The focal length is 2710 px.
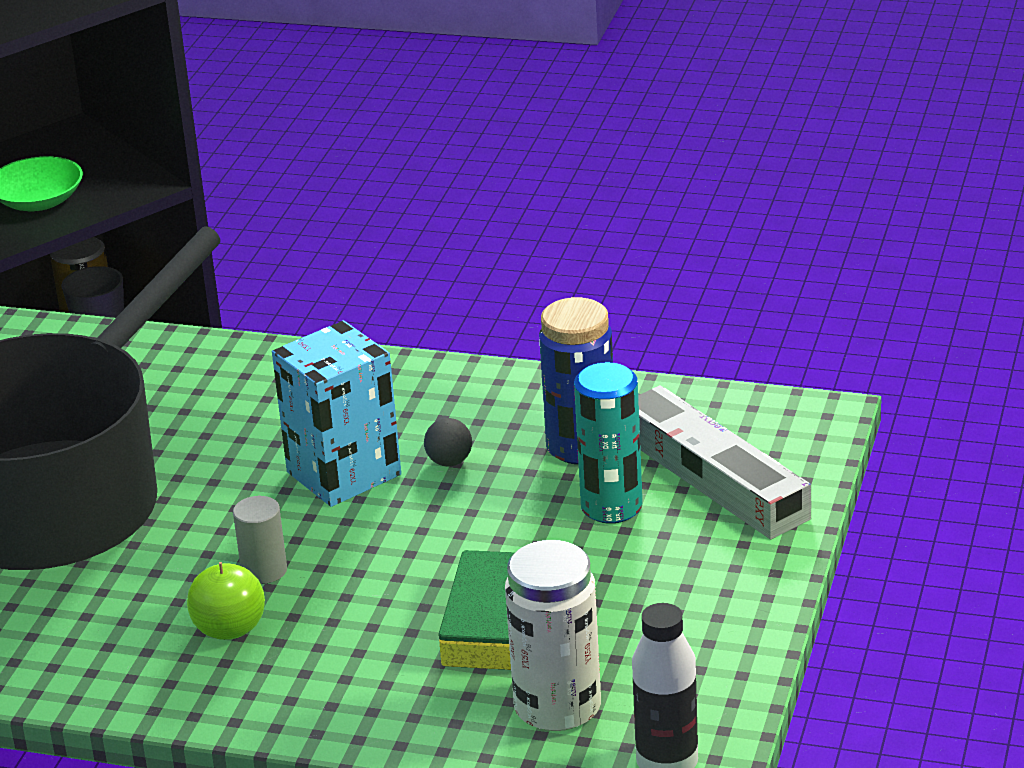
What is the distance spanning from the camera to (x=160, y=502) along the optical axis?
237.8cm

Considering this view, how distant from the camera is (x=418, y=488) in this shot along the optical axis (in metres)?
2.373

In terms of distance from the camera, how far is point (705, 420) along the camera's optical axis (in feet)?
7.771

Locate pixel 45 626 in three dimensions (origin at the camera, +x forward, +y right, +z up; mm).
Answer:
(2237, -385, -200)

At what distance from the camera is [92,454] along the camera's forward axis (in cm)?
226.6

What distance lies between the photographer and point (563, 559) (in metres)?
2.038

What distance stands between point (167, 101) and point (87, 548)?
1208mm

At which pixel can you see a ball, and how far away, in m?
(448,442), 2.372 m

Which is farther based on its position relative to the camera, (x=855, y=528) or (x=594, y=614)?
(x=855, y=528)

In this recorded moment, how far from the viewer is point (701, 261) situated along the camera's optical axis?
170.42 inches

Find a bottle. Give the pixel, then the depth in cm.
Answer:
(664, 692), 198.9 cm

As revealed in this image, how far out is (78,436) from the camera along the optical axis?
2459 millimetres

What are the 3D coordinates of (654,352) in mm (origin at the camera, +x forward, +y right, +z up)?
(4108, 216, 48)

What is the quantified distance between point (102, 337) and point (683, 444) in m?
0.521

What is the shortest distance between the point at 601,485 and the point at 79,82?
1.554 metres

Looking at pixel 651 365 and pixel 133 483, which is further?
pixel 651 365

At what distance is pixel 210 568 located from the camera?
2198 millimetres

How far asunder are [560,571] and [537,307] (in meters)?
2.228
